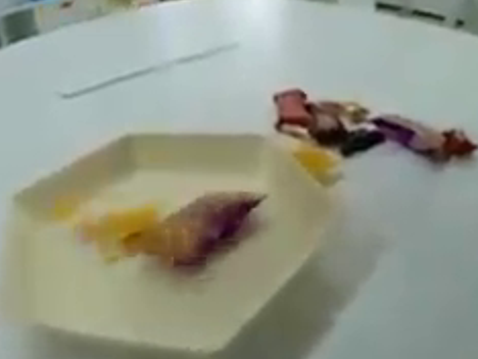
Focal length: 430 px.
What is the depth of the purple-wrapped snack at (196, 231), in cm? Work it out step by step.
Actual size ≈ 7.6 cm
Endpoints: (156, 257), (259, 194)
Size in pixels = √((259 - 156)² + (257 - 194)²) = 121 px
Depth = focal length · actual size / size in pixels = 430 · 7.6 / 121 = 27.0 cm
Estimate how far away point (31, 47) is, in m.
0.900
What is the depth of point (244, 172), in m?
0.330
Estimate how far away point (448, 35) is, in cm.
73.1
